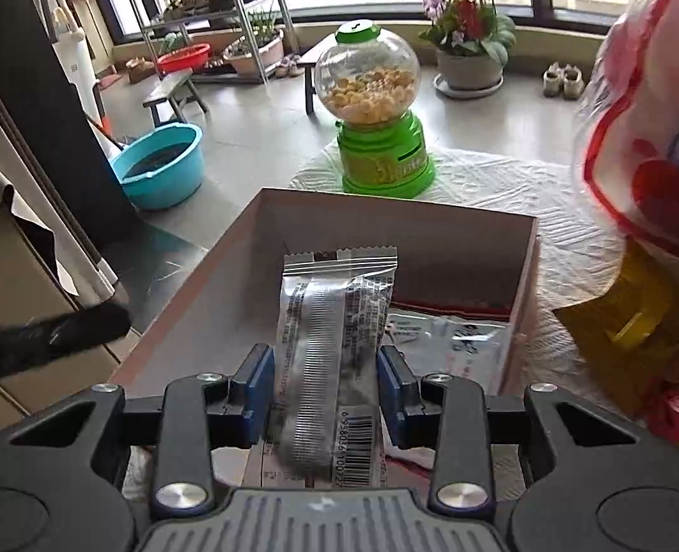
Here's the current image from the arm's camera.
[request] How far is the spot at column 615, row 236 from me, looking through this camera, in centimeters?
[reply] roughly 31.6 cm
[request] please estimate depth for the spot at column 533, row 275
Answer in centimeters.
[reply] roughly 25.5 cm
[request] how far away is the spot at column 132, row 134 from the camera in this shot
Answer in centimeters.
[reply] roughly 217.7 cm
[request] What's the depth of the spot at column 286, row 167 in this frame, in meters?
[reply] roughly 1.556 m
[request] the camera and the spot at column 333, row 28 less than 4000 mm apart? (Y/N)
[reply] Y
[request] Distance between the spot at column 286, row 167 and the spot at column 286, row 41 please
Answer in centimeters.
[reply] roughly 110.2 cm
